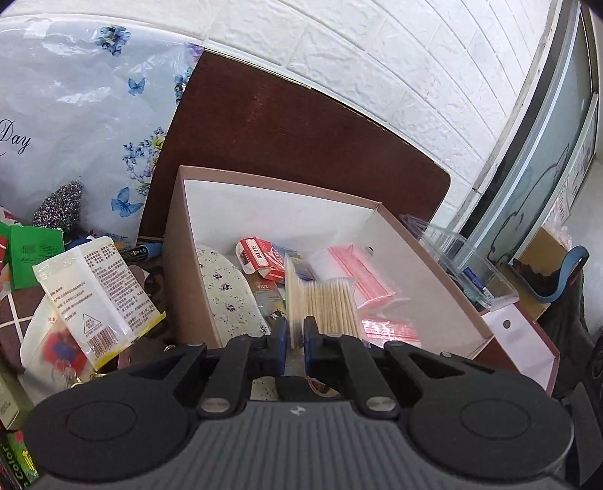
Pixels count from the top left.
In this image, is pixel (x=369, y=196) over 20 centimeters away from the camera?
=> Yes
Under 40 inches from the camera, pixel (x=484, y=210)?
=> Yes
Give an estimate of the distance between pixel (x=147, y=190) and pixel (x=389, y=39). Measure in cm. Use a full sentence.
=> The real-world distance between pixel (x=147, y=190) and pixel (x=389, y=39) is approximately 36.8 centimeters.
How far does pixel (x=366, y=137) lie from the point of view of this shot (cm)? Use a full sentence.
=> Measured from the camera, pixel (x=366, y=137) is 34.0 centimeters away.
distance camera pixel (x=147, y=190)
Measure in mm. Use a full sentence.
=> From the lens, pixel (x=147, y=190) is about 264 millimeters away.
